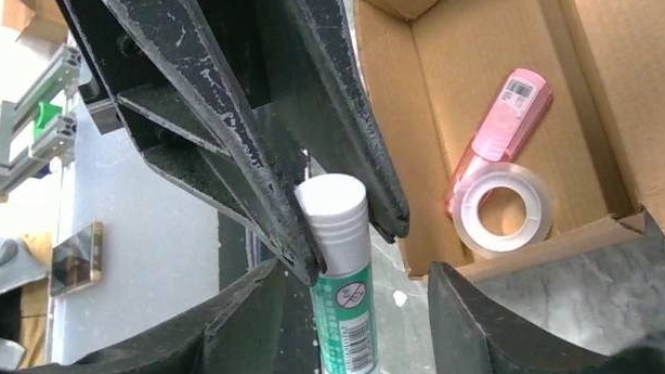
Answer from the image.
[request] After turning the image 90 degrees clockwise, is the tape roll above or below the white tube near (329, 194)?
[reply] below
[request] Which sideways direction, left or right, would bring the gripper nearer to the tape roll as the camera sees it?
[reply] right
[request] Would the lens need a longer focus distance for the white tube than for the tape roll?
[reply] no
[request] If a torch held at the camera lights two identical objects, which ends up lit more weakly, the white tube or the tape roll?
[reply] the tape roll
